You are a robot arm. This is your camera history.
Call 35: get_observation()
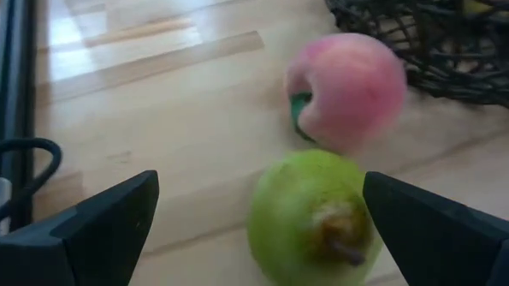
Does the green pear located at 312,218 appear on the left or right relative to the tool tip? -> right
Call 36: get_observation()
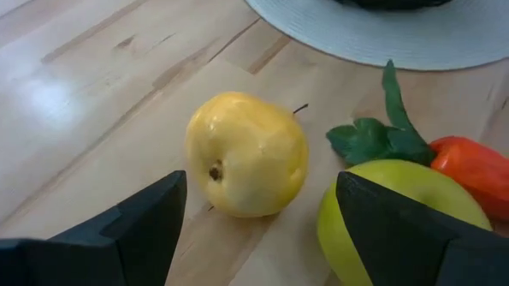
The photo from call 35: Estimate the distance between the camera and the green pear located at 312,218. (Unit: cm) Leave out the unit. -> 12.1
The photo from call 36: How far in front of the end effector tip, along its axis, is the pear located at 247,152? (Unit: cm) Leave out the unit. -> 4.4
